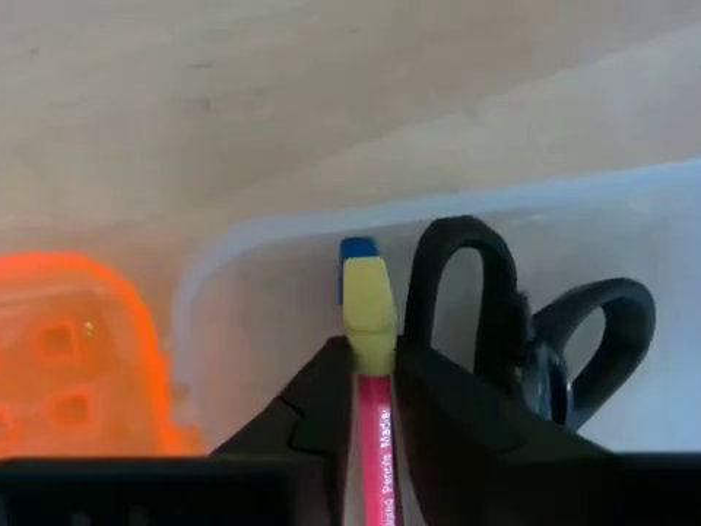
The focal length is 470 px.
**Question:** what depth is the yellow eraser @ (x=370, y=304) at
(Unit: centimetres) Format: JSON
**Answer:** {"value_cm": 9.6}

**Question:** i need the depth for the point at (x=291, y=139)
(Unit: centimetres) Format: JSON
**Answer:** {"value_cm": 11.0}

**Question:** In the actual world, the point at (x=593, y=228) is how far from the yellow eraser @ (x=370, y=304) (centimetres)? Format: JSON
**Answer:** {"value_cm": 7.3}

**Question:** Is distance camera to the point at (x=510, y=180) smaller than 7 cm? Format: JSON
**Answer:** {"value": false}

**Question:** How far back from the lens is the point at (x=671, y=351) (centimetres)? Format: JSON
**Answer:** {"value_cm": 14.2}

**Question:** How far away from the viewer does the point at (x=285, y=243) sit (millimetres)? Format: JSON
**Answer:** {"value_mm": 112}

